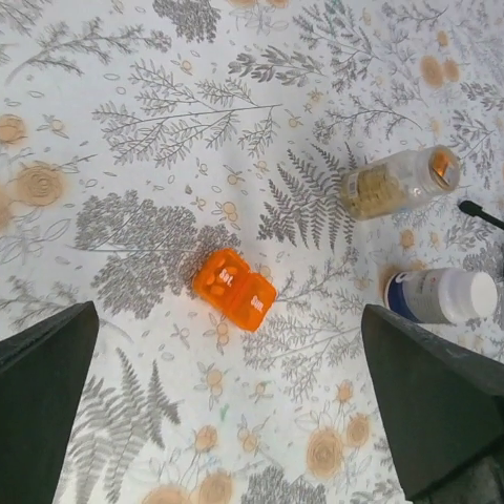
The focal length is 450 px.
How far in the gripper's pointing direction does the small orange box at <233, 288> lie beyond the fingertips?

4.5 in.

